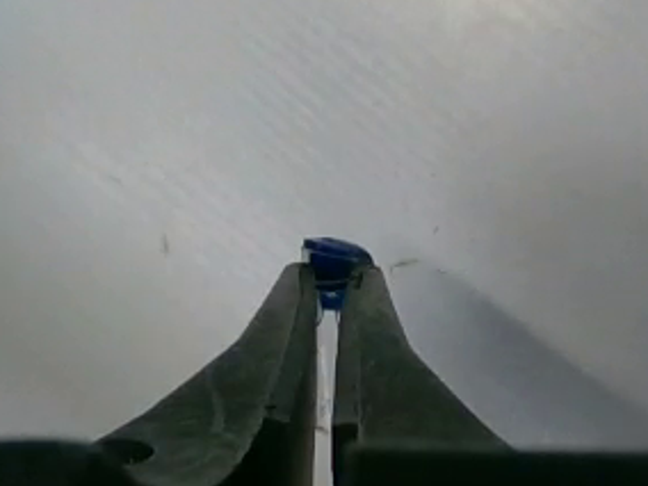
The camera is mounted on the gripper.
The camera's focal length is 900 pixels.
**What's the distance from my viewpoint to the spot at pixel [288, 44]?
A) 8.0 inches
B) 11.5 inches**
A)

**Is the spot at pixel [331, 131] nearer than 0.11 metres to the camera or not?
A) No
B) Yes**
A)

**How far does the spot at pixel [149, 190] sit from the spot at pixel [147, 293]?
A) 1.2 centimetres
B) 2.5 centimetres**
B)

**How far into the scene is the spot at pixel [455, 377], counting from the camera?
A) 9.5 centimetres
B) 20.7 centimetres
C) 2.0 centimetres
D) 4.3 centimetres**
B)

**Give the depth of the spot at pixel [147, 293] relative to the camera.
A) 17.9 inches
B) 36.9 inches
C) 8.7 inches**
C)

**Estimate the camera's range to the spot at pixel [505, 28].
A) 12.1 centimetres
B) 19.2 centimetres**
B)

